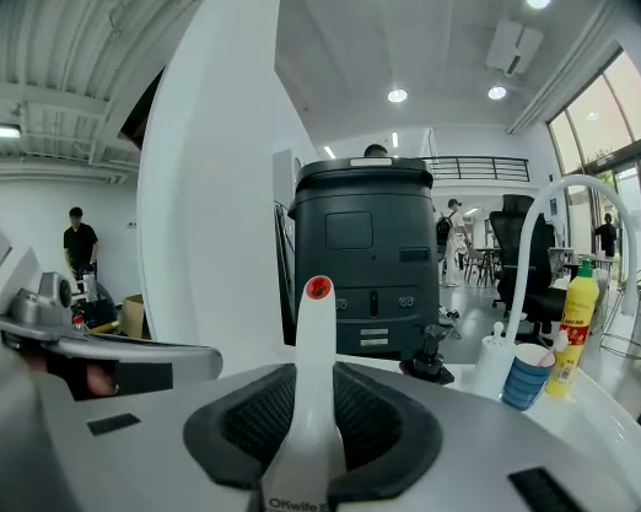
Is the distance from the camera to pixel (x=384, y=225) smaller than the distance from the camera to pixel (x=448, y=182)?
yes

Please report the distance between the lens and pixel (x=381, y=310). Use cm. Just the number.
60.4

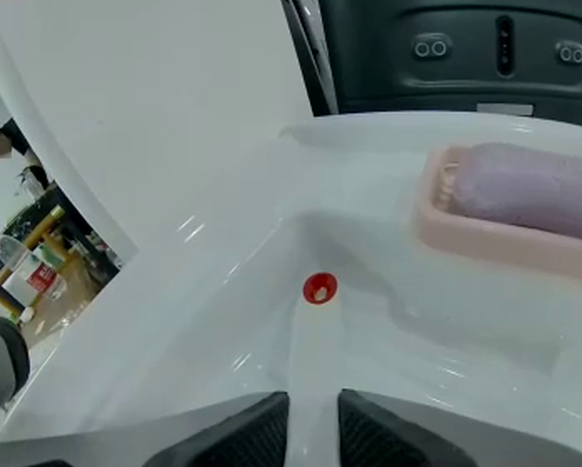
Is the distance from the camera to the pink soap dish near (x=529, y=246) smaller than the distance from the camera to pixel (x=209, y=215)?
yes

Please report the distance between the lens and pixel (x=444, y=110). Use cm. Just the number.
35.9

